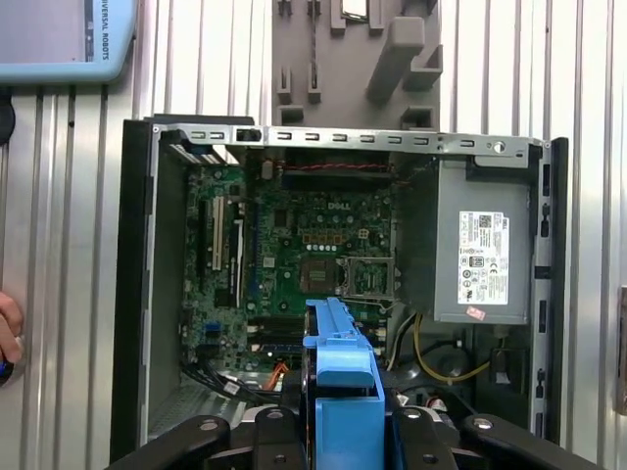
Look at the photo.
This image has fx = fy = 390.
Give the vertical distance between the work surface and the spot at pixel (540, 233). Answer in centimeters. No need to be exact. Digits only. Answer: 17
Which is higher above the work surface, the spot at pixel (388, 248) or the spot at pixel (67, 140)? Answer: spot at pixel (388, 248)
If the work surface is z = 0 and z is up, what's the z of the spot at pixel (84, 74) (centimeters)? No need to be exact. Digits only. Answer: 4
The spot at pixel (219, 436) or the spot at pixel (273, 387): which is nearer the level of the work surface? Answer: spot at pixel (273, 387)
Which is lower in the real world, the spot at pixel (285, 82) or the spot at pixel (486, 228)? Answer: spot at pixel (285, 82)
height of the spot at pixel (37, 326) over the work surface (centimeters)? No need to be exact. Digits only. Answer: 0
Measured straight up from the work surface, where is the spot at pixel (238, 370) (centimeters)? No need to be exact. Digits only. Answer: 2
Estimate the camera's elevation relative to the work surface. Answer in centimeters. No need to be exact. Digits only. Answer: 48
